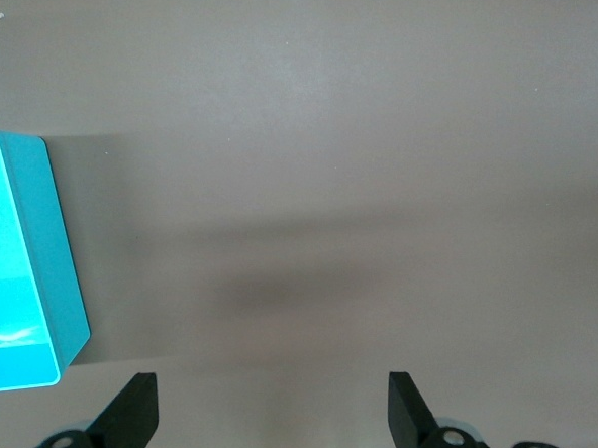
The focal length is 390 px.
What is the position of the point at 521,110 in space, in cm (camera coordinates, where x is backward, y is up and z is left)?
(-53.4, 15.5, -30.5)

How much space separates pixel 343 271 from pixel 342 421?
0.259 meters

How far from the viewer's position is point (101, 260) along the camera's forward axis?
0.563m

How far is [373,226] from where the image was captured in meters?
0.563

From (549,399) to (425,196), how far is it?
41.0 centimetres

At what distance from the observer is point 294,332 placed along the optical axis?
1.954 ft

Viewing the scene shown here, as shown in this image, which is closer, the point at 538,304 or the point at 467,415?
the point at 538,304

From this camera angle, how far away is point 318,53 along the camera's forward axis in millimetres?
512

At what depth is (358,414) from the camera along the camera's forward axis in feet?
2.068

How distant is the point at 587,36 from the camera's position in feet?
1.693

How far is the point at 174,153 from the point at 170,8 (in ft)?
0.594

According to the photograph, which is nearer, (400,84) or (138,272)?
(400,84)

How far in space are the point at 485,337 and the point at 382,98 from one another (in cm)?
39.9

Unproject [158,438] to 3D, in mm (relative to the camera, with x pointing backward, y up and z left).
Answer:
(-631, -352, 231)

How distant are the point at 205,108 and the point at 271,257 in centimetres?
22.4

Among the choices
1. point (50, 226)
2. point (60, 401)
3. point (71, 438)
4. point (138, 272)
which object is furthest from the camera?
point (60, 401)

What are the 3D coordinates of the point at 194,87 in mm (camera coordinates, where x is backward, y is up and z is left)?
(-516, 180, 137)

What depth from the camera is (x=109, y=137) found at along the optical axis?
1.727ft

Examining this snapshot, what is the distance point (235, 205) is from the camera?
21.69 inches

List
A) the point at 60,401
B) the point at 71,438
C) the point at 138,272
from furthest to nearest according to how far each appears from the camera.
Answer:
the point at 60,401 > the point at 138,272 > the point at 71,438

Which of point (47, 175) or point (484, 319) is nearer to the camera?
point (47, 175)

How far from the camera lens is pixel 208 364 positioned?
60.4cm

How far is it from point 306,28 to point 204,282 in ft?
1.228
